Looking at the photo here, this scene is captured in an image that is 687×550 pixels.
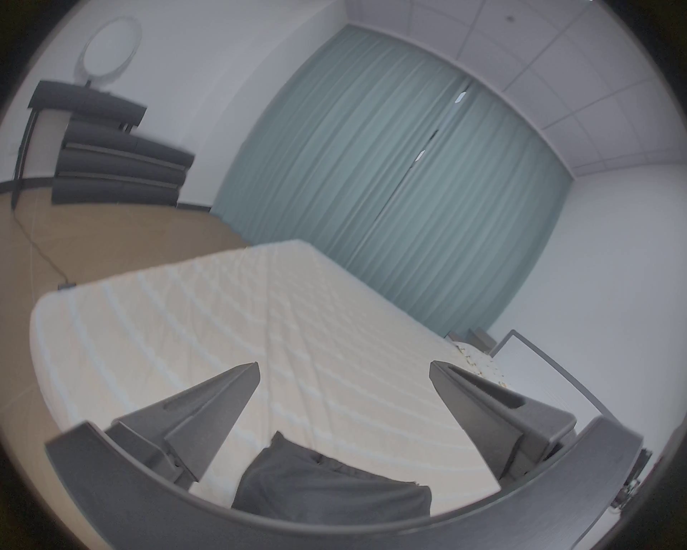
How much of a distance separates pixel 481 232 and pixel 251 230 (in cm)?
228.3

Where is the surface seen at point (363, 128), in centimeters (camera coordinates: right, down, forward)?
(19.6, -136.3, 145.2)

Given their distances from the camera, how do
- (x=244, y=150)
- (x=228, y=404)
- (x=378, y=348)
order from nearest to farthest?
(x=228, y=404) < (x=378, y=348) < (x=244, y=150)

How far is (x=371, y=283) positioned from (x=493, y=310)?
1373 millimetres

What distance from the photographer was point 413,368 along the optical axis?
2.174 ft

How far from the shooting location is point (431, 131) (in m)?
1.363

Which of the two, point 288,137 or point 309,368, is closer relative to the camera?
point 309,368

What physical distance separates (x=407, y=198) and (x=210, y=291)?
1.633 meters

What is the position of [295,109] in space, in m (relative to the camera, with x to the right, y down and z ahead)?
(-0.476, -1.680, 1.471)

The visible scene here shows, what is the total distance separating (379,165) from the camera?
151.4 cm

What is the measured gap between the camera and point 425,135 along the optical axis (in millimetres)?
1382

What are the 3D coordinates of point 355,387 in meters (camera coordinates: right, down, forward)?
(0.032, 0.273, 0.408)

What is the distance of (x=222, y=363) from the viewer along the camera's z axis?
0.261 m

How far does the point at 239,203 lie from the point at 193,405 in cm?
214.3

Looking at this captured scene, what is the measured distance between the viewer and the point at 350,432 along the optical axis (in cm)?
28.9

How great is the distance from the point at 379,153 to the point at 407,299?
138.2 centimetres

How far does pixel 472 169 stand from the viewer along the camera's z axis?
1.381 m

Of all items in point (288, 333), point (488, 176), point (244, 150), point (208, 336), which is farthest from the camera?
point (244, 150)

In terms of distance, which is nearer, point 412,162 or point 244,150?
point 412,162

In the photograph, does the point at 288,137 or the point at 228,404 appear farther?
the point at 288,137

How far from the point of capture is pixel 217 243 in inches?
54.59

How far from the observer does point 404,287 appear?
170.2 cm

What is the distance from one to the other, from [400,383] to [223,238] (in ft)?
5.826
